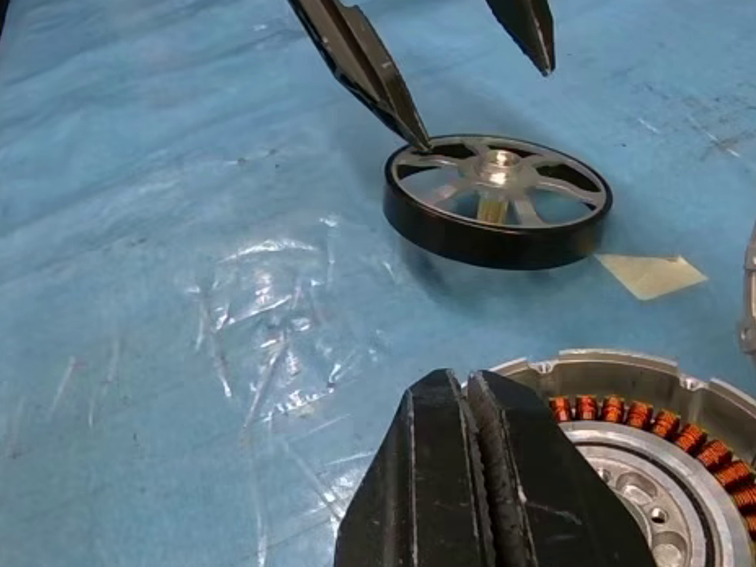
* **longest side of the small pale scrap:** 2.9 cm
